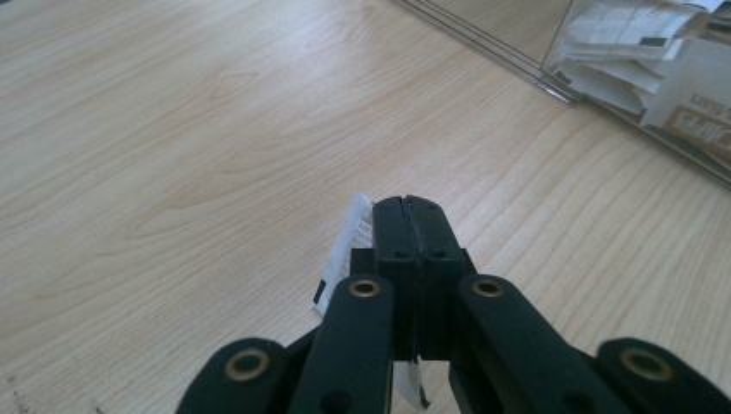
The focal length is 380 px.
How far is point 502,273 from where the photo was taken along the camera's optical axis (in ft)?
0.534

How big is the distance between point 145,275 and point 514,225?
16.8 cm

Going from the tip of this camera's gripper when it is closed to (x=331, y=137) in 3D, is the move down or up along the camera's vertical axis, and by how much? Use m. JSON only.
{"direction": "up", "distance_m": 0.045}

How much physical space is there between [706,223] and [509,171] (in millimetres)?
92

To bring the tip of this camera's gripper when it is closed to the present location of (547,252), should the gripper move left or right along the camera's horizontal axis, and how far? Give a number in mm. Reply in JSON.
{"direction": "right", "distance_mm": 72}

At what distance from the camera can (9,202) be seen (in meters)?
0.183

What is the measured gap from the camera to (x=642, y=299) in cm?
15.7

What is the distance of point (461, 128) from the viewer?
20.6 centimetres

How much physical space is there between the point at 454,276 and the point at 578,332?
104 millimetres

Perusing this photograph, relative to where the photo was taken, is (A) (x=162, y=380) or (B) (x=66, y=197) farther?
(B) (x=66, y=197)

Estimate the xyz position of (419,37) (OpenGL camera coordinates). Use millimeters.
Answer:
(36, 112, -246)

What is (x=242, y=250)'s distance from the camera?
169 millimetres

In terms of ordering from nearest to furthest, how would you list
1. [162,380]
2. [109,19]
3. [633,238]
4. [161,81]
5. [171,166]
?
[162,380] → [633,238] → [171,166] → [161,81] → [109,19]

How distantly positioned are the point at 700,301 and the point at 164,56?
12.31 inches

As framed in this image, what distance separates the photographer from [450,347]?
8.1 cm

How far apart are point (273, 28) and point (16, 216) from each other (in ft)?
0.586

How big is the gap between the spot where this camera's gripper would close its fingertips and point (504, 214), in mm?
86

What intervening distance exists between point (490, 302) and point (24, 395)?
175 mm

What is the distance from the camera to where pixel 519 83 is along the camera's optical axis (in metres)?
0.223

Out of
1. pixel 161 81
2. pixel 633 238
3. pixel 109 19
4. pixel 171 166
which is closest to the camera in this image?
pixel 633 238

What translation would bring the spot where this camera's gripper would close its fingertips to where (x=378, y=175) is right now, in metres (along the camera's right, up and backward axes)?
(-0.003, 0.024, -0.076)

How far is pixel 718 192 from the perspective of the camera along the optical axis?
0.599ft

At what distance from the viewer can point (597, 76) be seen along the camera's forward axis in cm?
19.6

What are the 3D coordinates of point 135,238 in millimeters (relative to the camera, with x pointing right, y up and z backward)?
(-107, -15, -172)

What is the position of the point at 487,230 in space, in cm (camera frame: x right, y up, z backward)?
(5.6, -1.1, -17.4)

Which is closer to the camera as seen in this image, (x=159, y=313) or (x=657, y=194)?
(x=159, y=313)
